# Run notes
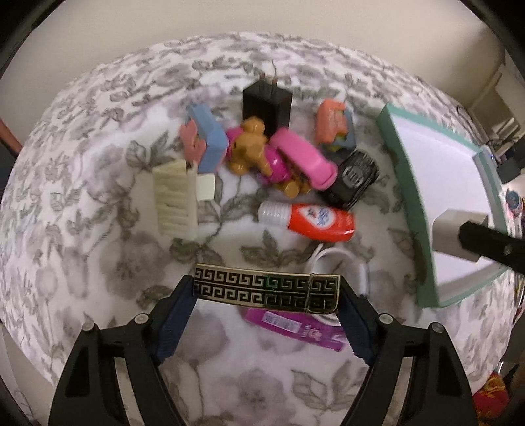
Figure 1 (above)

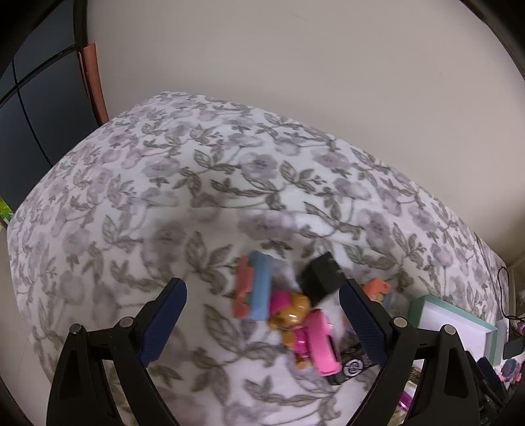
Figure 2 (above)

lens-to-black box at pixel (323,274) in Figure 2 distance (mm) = 172
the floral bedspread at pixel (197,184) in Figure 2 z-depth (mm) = 284
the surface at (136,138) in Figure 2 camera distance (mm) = 353
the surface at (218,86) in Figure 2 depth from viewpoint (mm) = 464
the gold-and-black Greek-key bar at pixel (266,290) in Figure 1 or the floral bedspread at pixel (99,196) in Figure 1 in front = gold-and-black Greek-key bar
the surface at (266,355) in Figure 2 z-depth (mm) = 170
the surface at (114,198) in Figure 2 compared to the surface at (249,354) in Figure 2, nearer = surface at (249,354) in Figure 2
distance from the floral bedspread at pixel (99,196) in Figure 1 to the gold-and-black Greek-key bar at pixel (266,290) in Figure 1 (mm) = 196
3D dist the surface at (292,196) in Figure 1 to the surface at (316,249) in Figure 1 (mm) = 44
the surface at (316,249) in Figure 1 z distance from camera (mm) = 149
